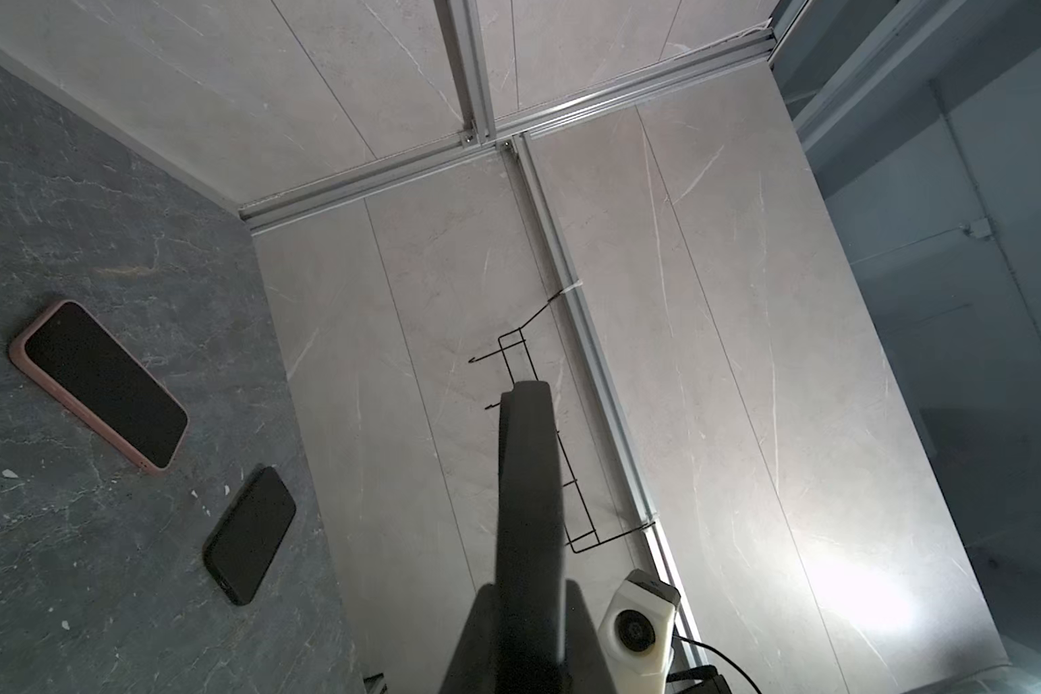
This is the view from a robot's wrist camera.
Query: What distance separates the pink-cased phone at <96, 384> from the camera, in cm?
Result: I'd estimate 38.1 cm.
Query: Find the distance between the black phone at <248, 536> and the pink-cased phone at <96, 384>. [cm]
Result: Somewhere around 21.3 cm.
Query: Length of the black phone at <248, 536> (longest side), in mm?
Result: 146 mm.
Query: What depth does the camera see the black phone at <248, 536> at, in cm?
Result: Depth: 50.5 cm.
